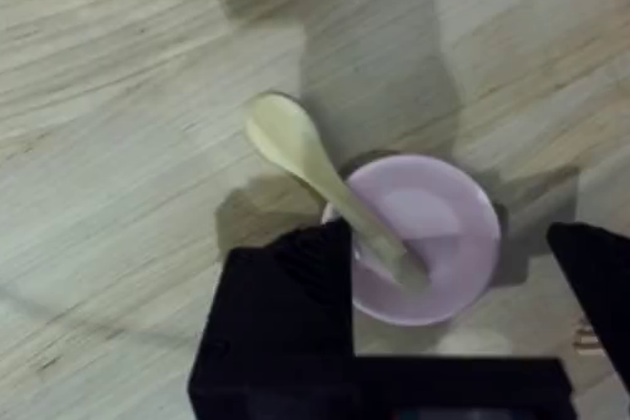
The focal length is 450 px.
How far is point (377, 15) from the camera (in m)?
0.190
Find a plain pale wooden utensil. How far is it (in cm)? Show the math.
Position in the image: (282, 128)
Opposite edges: (256, 99), (407, 287)
Apparent size = √((407 - 256)² + (287 - 99)²) = 241 px
Real size ≈ 10.8 cm
Depth = focal length × real size / apparent size = 450 × 10.8 / 241 = 20.2 cm
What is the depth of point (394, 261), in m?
0.212
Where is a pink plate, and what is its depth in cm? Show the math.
Position in the image: (420, 192)
Opposite edges: (421, 156), (429, 323)
Apparent size = √((429 - 421)² + (323 - 156)²) = 167 px
Real size ≈ 7.8 cm
Depth = focal length × real size / apparent size = 450 × 7.8 / 167 = 21.0 cm
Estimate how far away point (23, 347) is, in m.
0.197
